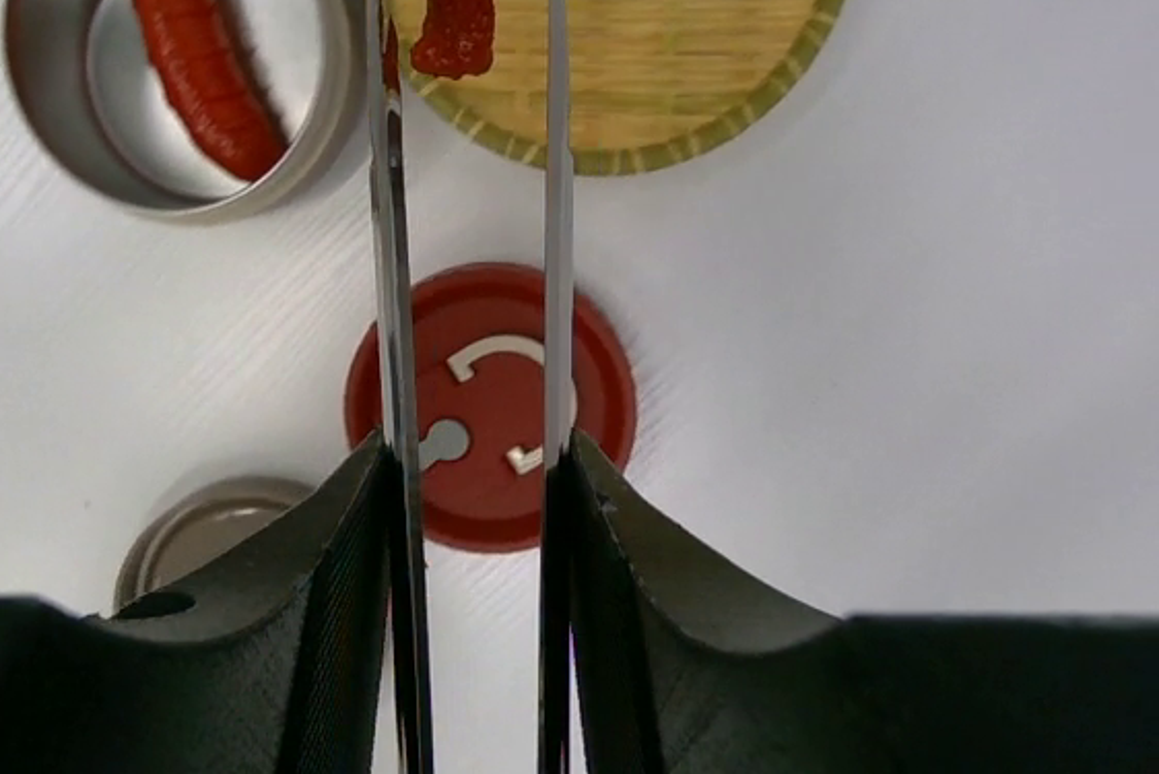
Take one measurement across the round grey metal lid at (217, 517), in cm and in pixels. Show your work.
Actual size: about 8.0 cm
Edge pixels: (118, 581), (277, 479)
Apparent size = sqrt((277 - 118)^2 + (581 - 479)^2) = 189 px
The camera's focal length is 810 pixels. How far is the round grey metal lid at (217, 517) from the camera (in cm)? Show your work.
Depth = focal length * actual size / apparent size = 810 * 8.0 / 189 = 34.3 cm
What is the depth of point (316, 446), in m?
0.337
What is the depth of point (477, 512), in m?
0.327
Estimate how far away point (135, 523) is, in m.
0.346
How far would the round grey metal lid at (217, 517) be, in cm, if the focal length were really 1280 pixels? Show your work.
Depth = focal length * actual size / apparent size = 1280 * 8.0 / 189 = 54.2 cm
